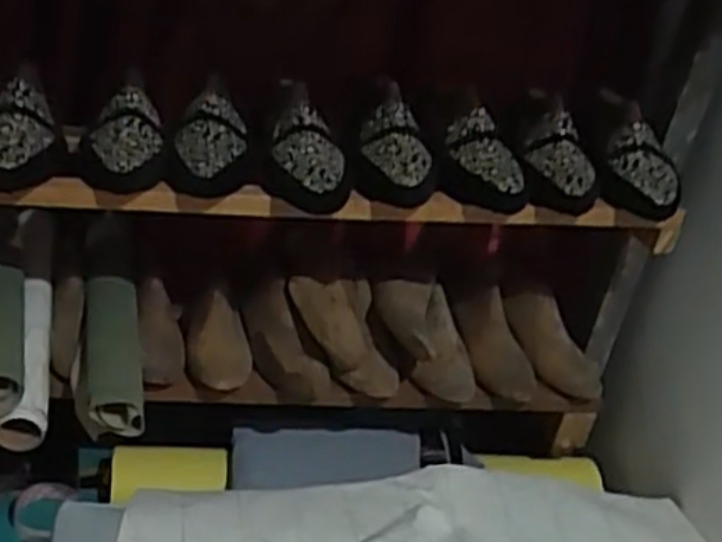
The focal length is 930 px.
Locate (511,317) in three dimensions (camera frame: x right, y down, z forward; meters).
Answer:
(0.196, 0.062, 1.239)

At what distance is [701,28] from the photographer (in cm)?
106.0

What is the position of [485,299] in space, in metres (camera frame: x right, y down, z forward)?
(0.157, 0.037, 1.202)

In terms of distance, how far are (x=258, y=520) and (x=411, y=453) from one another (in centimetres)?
31.6

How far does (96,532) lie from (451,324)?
0.495 meters

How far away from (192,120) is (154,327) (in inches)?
9.96

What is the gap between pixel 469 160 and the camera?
97.3 centimetres

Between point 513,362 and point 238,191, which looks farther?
point 513,362

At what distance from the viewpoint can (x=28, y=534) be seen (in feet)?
3.331

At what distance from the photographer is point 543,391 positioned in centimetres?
115.9

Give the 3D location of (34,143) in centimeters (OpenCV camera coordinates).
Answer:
(-30.6, -11.9, 84.7)

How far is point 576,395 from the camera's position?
1140 millimetres

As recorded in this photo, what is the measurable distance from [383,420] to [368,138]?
15.50 inches

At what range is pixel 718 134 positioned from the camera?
1.091 metres

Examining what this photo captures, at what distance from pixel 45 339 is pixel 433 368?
1.498ft

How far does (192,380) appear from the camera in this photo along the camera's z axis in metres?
1.008

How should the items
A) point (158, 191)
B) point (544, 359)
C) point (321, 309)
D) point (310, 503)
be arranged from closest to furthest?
point (158, 191)
point (310, 503)
point (321, 309)
point (544, 359)

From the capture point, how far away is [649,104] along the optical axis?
3.987 feet

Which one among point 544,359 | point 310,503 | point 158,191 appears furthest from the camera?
point 544,359

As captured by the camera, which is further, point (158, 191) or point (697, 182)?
point (697, 182)

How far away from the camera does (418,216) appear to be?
0.951 m

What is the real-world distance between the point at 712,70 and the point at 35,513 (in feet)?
3.002

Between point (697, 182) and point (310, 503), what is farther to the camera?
point (697, 182)
